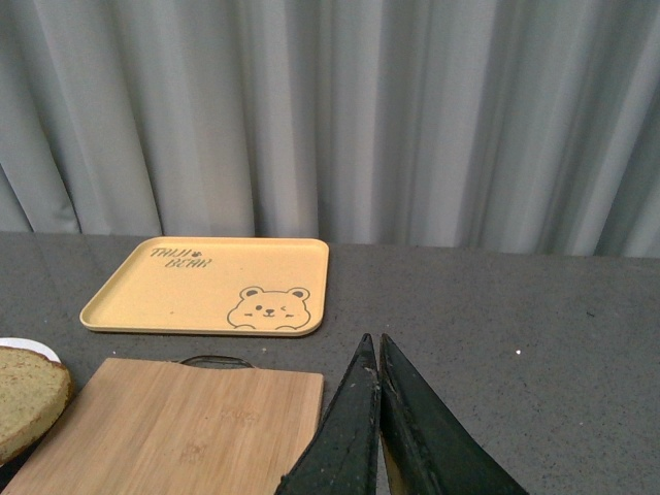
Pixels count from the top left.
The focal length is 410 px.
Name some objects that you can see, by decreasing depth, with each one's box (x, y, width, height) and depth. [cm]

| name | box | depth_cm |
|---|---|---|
| gray curtain | [0, 0, 660, 257] | 62.8 |
| yellow tray | [80, 237, 249, 99] | 58.4 |
| white plate | [0, 337, 61, 25] | 44.3 |
| wooden cutting board | [2, 359, 321, 136] | 37.1 |
| round brown bread | [0, 346, 73, 118] | 36.2 |

